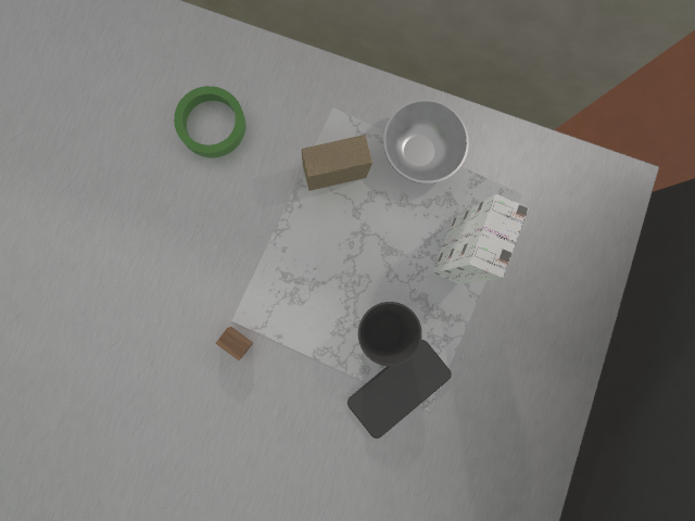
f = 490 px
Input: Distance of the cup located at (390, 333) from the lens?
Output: 0.714 meters
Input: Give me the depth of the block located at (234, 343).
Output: 0.670 meters
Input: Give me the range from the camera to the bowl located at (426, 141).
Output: 0.741 meters
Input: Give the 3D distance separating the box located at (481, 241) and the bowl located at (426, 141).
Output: 0.244 meters
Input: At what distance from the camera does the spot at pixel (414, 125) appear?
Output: 0.736 meters
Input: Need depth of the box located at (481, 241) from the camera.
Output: 0.558 meters
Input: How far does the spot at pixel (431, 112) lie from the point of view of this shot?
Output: 0.719 meters
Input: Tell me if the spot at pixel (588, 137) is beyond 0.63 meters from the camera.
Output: Yes
